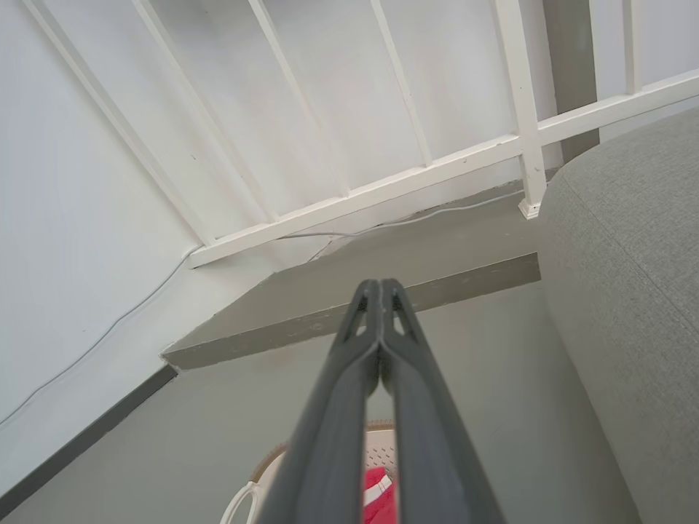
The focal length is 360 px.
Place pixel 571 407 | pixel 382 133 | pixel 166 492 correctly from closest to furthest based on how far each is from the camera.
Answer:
pixel 571 407, pixel 166 492, pixel 382 133

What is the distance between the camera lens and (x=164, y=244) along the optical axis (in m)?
0.889

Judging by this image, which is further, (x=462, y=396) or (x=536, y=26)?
(x=536, y=26)

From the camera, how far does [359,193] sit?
77.5cm

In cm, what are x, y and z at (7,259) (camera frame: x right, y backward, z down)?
(-69.4, -73.1, -0.5)

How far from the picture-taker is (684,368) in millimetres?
198

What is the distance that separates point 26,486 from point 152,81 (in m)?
0.994

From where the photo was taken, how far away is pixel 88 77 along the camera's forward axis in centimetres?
71.5

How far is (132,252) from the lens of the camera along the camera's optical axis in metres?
0.854

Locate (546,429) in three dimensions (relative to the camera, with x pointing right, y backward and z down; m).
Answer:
(0.270, -0.470, 0.230)

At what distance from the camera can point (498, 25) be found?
58.9 cm

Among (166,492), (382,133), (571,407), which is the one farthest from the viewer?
(382,133)

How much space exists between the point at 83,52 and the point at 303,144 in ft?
1.621

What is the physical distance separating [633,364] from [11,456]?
119.5cm

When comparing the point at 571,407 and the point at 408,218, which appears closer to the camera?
the point at 571,407

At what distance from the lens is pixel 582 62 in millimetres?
743

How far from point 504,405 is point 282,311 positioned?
0.536 metres

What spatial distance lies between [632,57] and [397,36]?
47.9cm

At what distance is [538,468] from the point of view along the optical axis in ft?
1.435

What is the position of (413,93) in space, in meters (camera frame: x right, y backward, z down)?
(0.162, -0.877, -0.420)

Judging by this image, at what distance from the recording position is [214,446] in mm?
718

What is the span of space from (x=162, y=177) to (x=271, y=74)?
362mm
